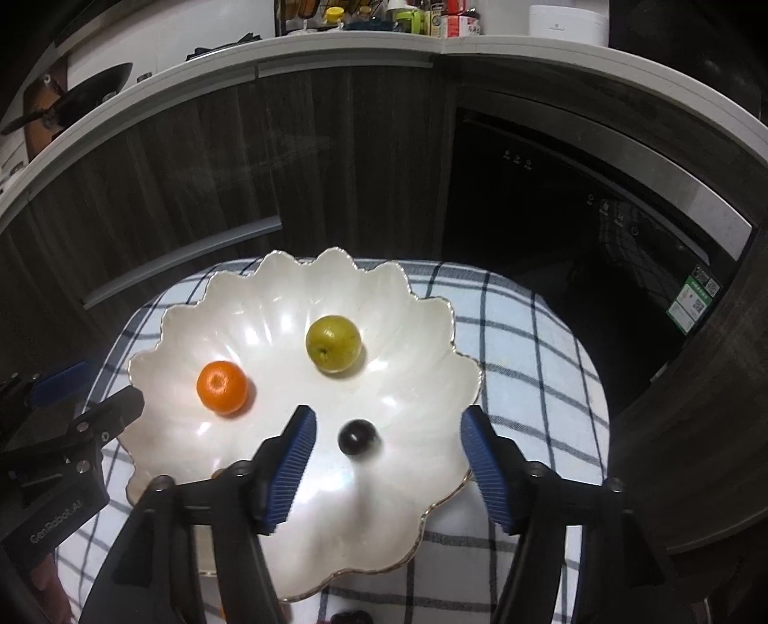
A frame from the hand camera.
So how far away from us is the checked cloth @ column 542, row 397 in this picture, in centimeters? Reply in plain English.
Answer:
The z-distance from the camera to the checked cloth @ column 542, row 397 is 23.9 centimeters.
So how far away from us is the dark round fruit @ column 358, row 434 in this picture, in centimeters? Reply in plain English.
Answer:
The z-distance from the camera to the dark round fruit @ column 358, row 434 is 19.0 centimeters.
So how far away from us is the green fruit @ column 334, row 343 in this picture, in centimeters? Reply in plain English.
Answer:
The z-distance from the camera to the green fruit @ column 334, row 343 is 23.1 centimeters.
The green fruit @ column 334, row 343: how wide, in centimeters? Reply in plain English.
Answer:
The green fruit @ column 334, row 343 is roughly 4.6 centimeters across.
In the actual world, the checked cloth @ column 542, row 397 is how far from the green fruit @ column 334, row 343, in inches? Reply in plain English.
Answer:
The estimated distance from the green fruit @ column 334, row 343 to the checked cloth @ column 542, row 397 is 7.5 inches.
